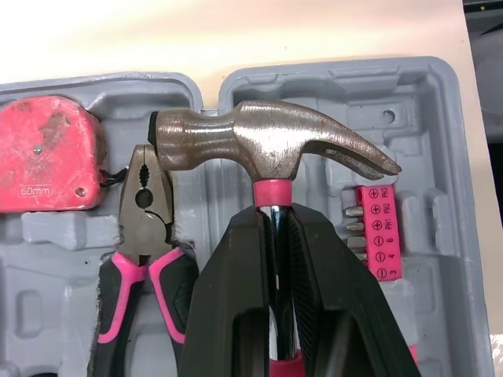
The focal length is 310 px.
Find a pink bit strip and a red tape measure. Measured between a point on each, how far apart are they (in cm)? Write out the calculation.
Pink bit strip: at (376, 232), depth: about 14.9 cm
Red tape measure: at (47, 153), depth: about 15.2 cm
Gap across the image: about 16.7 cm
Depth gap = 15.2 - 14.9 = 0.3 cm
Total distance = sqrt(gap across the image^2 + depth gap^2) = sqrt(16.7^2 + 0.3^2) = 16.7 cm
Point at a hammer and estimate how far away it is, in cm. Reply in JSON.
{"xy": [267, 141], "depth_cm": 9.2}
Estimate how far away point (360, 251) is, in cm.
15.4
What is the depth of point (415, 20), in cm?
17.4
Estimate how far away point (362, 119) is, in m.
0.162
